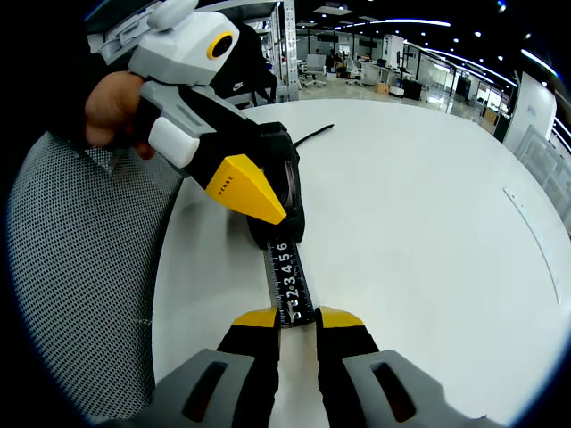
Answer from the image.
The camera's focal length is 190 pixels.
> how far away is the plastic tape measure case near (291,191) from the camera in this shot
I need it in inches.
I'd estimate 5.2 inches.
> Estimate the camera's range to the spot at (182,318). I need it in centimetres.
12.1 centimetres or so.
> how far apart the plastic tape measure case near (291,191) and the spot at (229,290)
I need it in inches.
Somewhere around 3.6 inches.
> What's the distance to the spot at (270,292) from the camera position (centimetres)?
13.7 centimetres.
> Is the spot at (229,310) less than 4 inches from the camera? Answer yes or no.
no
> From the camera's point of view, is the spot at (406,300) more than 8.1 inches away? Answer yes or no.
no
